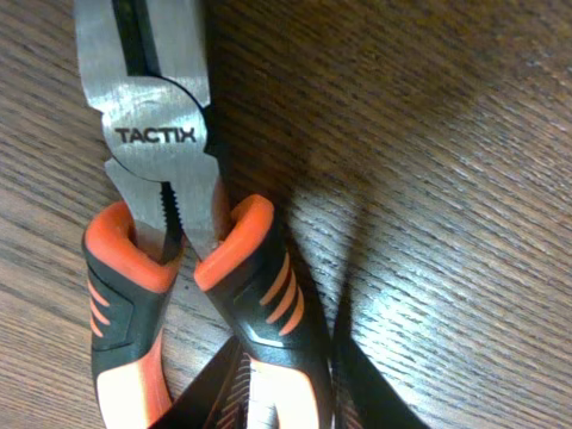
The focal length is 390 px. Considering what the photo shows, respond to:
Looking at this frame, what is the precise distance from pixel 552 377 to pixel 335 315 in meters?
0.06

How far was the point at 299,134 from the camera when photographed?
2.83 inches

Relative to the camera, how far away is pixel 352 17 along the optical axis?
2.46 inches

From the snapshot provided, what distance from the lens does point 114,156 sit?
0.06m

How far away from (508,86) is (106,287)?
79 millimetres

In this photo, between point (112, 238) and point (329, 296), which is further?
point (329, 296)

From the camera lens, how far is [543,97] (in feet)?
0.22

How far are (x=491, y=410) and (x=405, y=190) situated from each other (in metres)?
0.07

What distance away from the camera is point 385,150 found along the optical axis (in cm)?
7.3

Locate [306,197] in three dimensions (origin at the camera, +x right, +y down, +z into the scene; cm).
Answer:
(0.4, -0.3, 7.8)

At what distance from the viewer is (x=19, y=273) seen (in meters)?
0.09

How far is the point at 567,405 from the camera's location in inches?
4.12

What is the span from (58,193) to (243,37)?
50 mm

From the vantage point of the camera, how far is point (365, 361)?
7.7 cm

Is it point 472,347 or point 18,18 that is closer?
point 18,18

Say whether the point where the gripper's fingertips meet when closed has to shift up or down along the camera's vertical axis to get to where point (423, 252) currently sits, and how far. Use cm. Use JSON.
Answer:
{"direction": "up", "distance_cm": 2.6}

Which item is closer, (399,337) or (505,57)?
(505,57)

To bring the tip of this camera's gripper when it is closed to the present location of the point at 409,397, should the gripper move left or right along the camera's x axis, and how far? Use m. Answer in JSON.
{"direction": "right", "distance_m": 0.034}

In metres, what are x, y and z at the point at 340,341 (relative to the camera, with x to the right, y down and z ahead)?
(0.012, 0.029, 0.088)

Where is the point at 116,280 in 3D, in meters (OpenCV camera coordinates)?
(-0.030, 0.012, 0.068)

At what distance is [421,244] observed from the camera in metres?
0.08

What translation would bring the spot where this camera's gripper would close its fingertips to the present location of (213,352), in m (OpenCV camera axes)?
(-0.019, 0.001, 0.004)

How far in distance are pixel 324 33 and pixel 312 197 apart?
30 mm

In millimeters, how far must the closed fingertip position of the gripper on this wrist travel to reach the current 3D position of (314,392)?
14

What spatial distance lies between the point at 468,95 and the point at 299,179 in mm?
34
